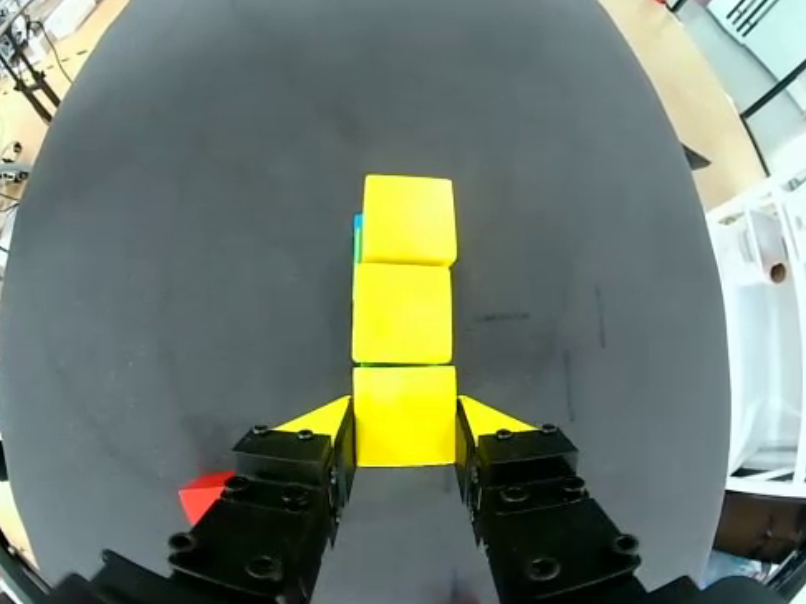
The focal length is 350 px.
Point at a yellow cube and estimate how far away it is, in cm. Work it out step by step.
Pixel: (409, 210)
Edge pixels: (362, 218), (453, 222)
Span in pixels = √((453 − 362)² + (222 − 218)²) = 91 px
Actual span ≈ 2.9 cm
Depth = focal length × actual span / span in pixels = 350 × 2.9 / 91 = 11.2 cm
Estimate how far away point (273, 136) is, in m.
0.206
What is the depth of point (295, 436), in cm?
7.7
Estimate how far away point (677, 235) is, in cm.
24.2
